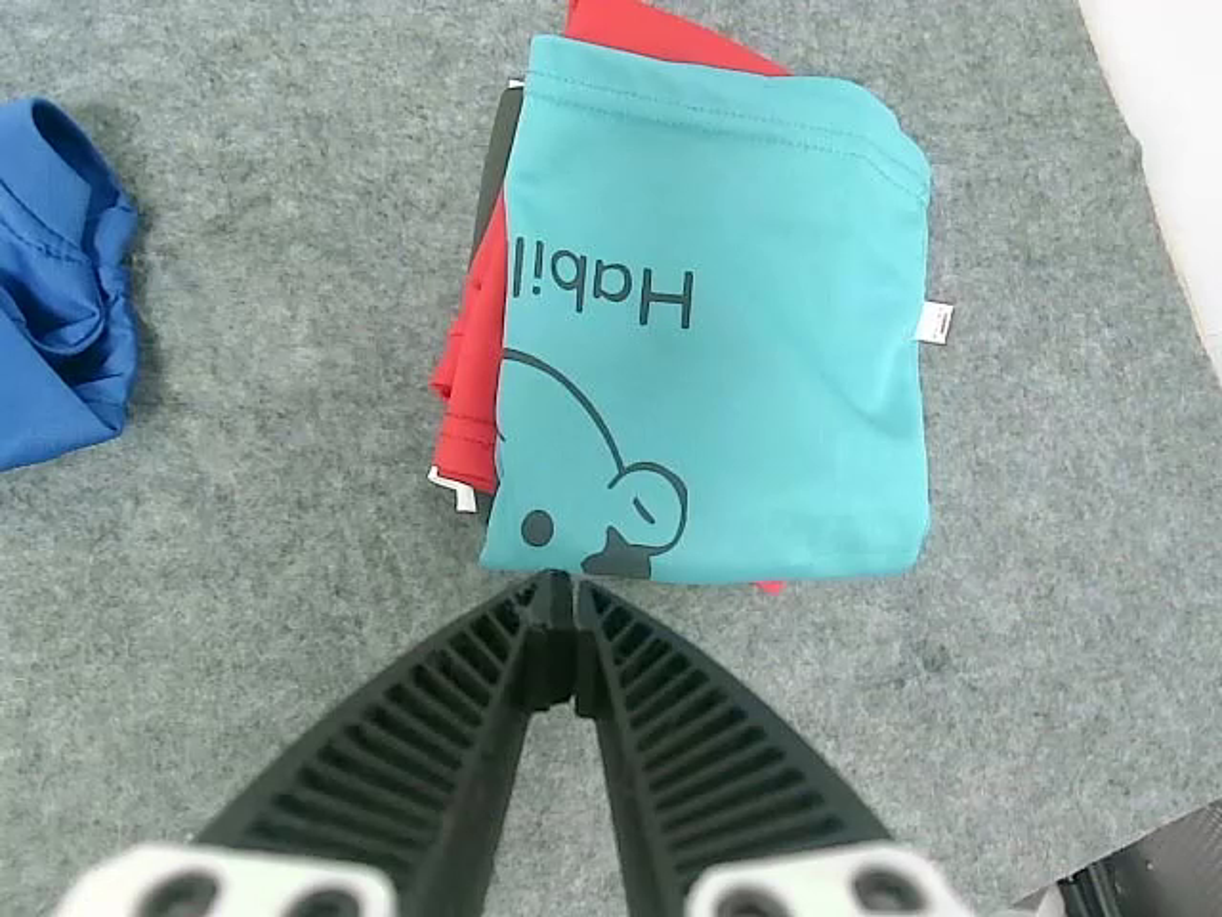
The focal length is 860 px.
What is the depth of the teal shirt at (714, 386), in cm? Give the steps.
Actual size ≈ 16.3 cm
Edges: (702, 581), (735, 70)
Apparent size = √((735 − 702)² + (581 − 70)²) = 512 px
Depth = focal length × actual size / apparent size = 860 × 16.3 / 512 = 27.4 cm
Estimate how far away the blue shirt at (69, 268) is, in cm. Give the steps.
Actual size ≈ 10.8 cm
Edges: (69, 117), (69, 451)
Apparent size = 451 − 117 = 334 px
Depth = focal length × actual size / apparent size = 860 × 10.8 / 334 = 27.8 cm
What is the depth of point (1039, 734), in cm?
36.6
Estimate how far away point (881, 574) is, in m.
0.298
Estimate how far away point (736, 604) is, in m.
0.339
